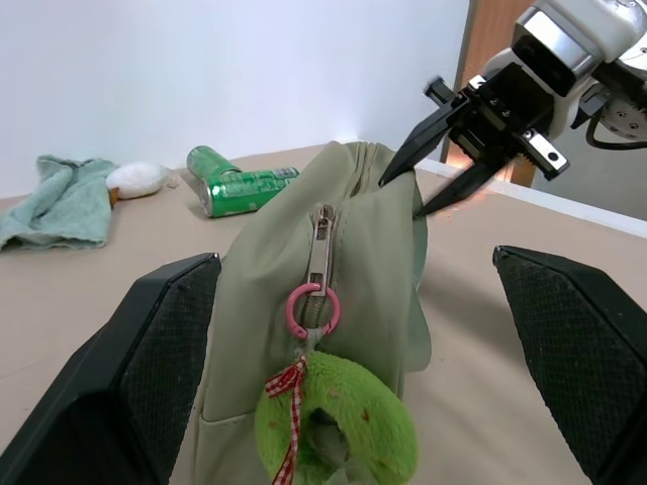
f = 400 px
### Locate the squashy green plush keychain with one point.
[340, 425]

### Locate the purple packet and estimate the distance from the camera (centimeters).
not in the image

